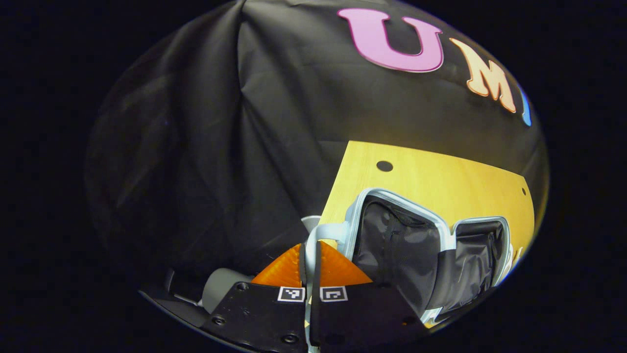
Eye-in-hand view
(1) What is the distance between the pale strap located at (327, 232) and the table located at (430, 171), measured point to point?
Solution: Best guess: 49.4 centimetres.
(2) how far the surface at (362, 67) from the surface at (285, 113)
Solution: Looks like 35.3 centimetres.
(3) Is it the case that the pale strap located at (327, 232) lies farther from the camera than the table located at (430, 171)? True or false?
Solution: false
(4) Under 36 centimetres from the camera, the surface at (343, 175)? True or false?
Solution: false
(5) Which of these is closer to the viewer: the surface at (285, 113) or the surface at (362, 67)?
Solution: That would be the surface at (362, 67).
